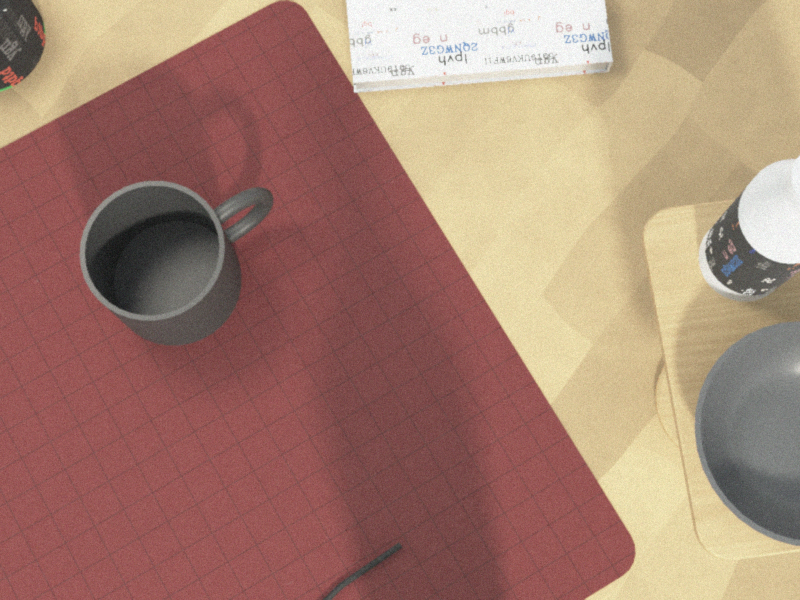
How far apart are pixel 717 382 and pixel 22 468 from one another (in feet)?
1.379

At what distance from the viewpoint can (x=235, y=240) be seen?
0.766m

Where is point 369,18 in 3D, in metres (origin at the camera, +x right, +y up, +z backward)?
(-0.020, 0.184, -0.802)

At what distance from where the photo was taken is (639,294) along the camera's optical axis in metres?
0.778

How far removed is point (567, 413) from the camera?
76.1 centimetres

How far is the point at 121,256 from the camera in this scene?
78.0cm

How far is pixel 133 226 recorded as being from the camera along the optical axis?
76.7cm

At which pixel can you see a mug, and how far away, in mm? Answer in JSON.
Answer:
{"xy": [168, 258], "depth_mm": 779}

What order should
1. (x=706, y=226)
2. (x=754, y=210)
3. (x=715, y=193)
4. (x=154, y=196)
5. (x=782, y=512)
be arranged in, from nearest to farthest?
(x=754, y=210) → (x=782, y=512) → (x=706, y=226) → (x=154, y=196) → (x=715, y=193)

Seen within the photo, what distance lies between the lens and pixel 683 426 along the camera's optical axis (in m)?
0.636

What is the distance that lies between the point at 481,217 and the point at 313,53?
158 mm

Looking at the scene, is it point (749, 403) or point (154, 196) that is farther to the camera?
point (154, 196)

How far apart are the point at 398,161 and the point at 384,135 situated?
2.1 cm

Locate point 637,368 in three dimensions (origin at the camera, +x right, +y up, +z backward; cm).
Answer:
(14.9, -4.3, -76.7)

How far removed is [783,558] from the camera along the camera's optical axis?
741 millimetres

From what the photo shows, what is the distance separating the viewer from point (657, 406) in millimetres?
756

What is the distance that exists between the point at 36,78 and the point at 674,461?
0.482m

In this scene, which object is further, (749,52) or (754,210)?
(749,52)
